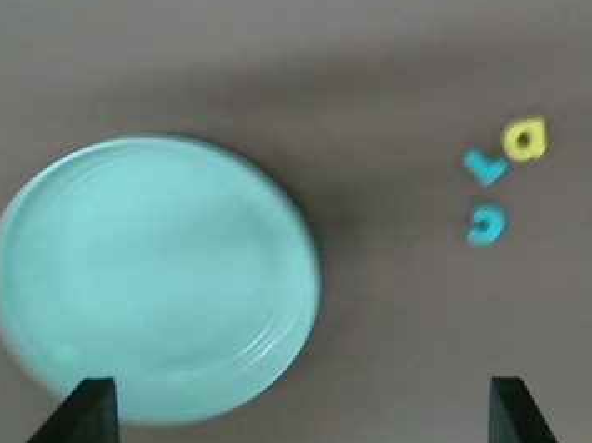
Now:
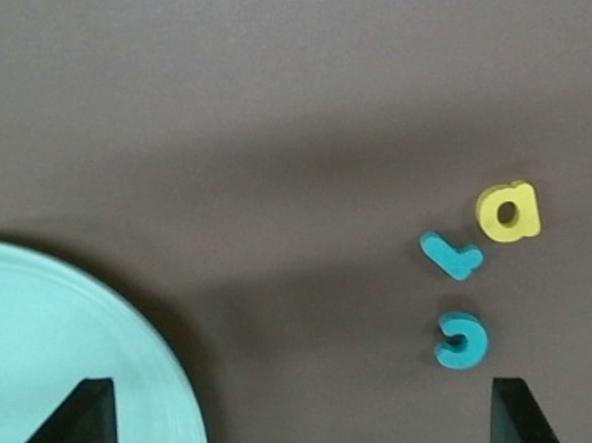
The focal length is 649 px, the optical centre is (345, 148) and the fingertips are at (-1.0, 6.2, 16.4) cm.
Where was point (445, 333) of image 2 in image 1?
[474, 219]
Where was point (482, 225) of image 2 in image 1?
[505, 148]
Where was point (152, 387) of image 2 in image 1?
[280, 245]
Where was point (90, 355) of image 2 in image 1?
[238, 222]
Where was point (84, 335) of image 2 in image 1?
[234, 209]
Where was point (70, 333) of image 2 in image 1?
[224, 208]
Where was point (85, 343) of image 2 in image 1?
[235, 214]
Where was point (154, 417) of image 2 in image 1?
[279, 266]
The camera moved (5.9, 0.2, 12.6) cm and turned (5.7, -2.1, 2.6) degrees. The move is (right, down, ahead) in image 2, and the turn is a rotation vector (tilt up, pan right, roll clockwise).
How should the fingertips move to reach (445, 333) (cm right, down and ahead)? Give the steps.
Match in image 1: (474, 219)
Lens distortion: small
Without the rotation = (474, 219) rotated by (-5.7, 2.1, -2.6) degrees = (506, 279)
Disparity in x = 506 - 445 = 61 px
Pixels from centre = 506 - 345 = 161 px
Depth = (focal length * move right - pixels from centre * move ahead) / disparity = (649 * 5.9 - 161 * 12.6) / 61 = (3829.1 - 2028.6) / 61 = 1800.5 / 61 = 29.5 cm
Right of the camera = (x - centre x) * depth / focal length = (445 - 345) * 29.5 / 649 = 4.5 cm
Down from the camera = (y - centre y) * depth / focal length = (333 - 148) * 29.5 / 649 = 8.4 cm
Offset = (right, down, depth) - fingertips = (4.5, 8.4, 29.5) - (-1.0, 6.2, 16.4) = (5.5, 2.2, 13.1) cm
Between the fingers? no
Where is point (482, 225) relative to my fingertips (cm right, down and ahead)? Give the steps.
Match in image 1: (505, 148)
Lens distortion: small
Without the rotation = (505, 148) rotated by (-5.7, 2.1, -2.6) degrees = (533, 205)
Disparity in x = 533 - 482 = 51 px
Pixels from centre = 533 - 345 = 188 px
Depth = (focal length * move right - pixels from centre * move ahead) / disparity = (649 * 5.9 - 188 * 12.6) / 51 = (3829.1 - 2368.8) / 51 = 1460.3 / 51 = 28.6 cm
Right of the camera = (x - centre x) * depth / focal length = (482 - 345) * 28.6 / 649 = 6.0 cm
Down from the camera = (y - centre y) * depth / focal length = (225 - 148) * 28.6 / 649 = 3.4 cm
Offset = (right, down, depth) - fingertips = (6.0, 3.4, 28.6) - (-1.0, 6.2, 16.4) = (7.0, -2.8, 12.2) cm
Between the fingers? no
